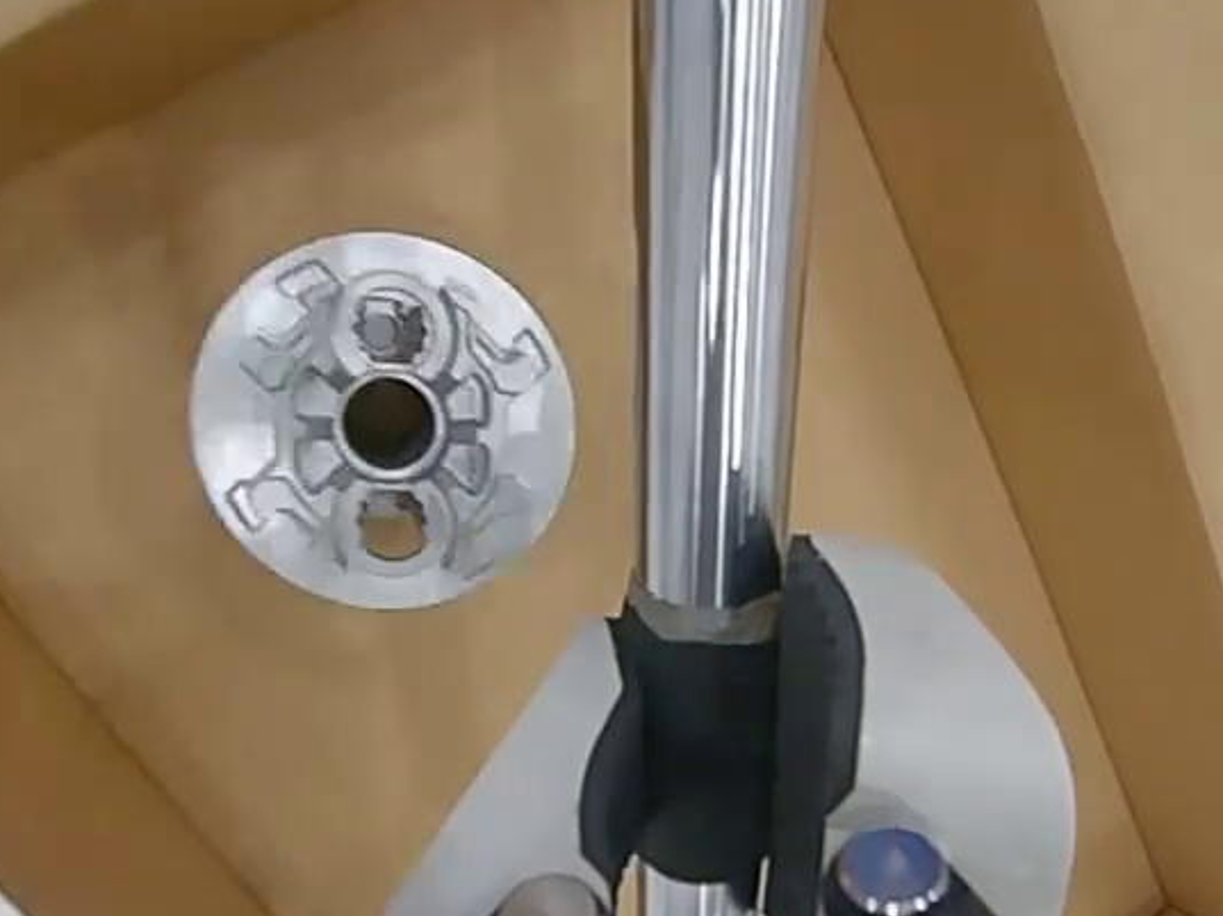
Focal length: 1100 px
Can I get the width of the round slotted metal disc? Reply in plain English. 6 centimeters or so.
